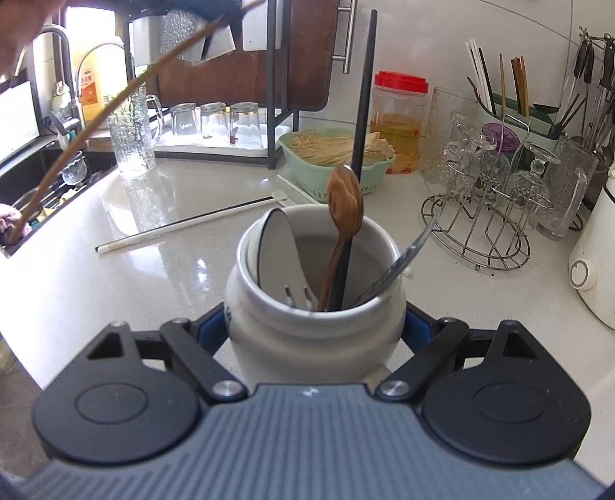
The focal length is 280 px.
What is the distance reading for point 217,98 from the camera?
0.474 m

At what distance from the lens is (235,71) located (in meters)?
0.441

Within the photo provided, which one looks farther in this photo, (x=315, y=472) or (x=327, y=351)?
(x=327, y=351)

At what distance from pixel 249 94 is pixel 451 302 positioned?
0.458m

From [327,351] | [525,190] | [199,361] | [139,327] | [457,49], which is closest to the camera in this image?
[199,361]

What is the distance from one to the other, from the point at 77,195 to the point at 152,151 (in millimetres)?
166

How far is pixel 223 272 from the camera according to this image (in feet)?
0.867

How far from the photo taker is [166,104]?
48.9cm

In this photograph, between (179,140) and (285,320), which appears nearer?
(285,320)

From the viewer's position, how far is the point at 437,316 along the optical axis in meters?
0.233

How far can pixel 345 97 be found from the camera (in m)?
0.496

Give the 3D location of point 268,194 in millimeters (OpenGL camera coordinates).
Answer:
(-59, 57, -382)

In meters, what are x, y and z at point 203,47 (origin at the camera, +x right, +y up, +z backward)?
(-0.173, 0.300, -0.355)

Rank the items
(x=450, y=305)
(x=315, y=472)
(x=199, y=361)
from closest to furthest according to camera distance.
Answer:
(x=315, y=472), (x=199, y=361), (x=450, y=305)

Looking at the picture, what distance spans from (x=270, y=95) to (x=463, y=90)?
1.142 ft

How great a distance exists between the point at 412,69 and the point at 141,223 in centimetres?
50.3

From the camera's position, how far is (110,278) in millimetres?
243

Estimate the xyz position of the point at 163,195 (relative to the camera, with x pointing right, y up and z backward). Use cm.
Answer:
(-21.7, 5.9, -37.2)

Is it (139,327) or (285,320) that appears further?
(139,327)

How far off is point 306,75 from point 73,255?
1.456 feet

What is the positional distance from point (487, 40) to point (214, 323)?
1.888ft

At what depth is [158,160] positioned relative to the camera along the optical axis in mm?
469

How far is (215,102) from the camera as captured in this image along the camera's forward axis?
478 mm
